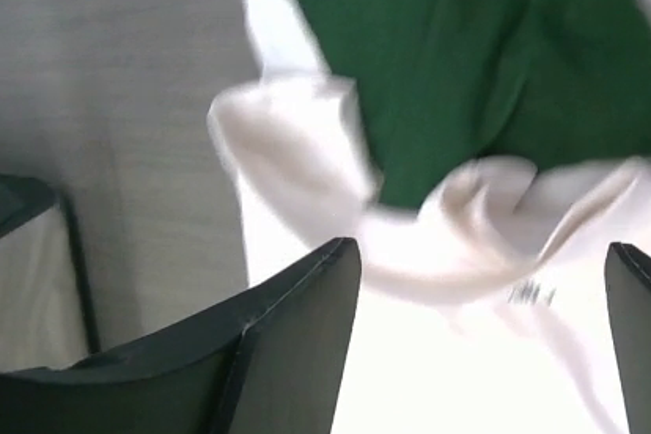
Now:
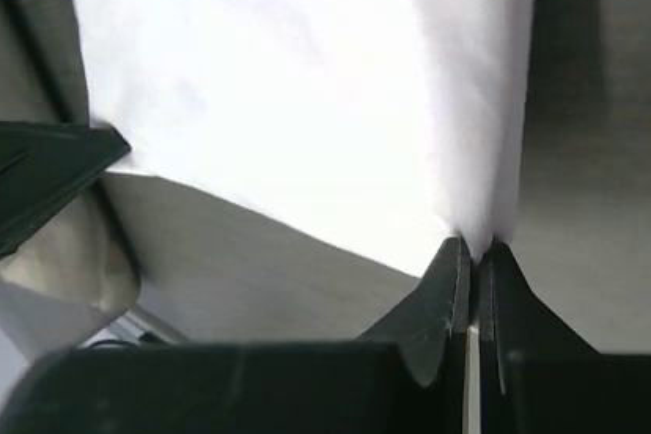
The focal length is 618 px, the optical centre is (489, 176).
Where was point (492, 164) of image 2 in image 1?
out of view
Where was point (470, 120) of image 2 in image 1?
out of view
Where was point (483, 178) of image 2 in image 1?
out of view
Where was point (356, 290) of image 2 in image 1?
out of view
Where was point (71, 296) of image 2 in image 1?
out of view
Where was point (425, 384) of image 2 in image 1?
on the gripper
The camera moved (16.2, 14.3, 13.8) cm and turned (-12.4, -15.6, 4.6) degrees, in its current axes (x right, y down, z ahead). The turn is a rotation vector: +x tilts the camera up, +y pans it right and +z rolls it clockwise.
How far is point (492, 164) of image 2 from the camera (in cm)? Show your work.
Same point in image 1: out of view, so can't triangulate
Estimated depth ≈ 15.6 cm
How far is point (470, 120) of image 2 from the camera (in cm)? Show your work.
Same point in image 1: out of view, so can't triangulate
Estimated depth ≈ 15.8 cm
